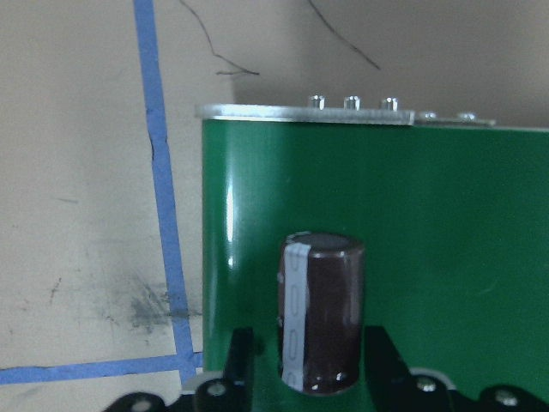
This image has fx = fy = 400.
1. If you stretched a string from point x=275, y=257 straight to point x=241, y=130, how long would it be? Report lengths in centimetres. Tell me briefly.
Measured in 3D, the distance from point x=275, y=257 to point x=241, y=130 is 5.1 cm.
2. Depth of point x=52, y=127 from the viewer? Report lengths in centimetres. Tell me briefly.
The camera is separated from point x=52, y=127 by 21.5 cm.
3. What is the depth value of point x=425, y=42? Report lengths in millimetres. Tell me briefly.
Point x=425, y=42 is at a depth of 214 mm.
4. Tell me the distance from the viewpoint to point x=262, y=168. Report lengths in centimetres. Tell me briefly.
Relative to the camera, point x=262, y=168 sits at a depth of 15.2 cm.
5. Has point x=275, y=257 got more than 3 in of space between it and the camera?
Yep.
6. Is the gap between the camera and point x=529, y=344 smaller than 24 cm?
Yep.
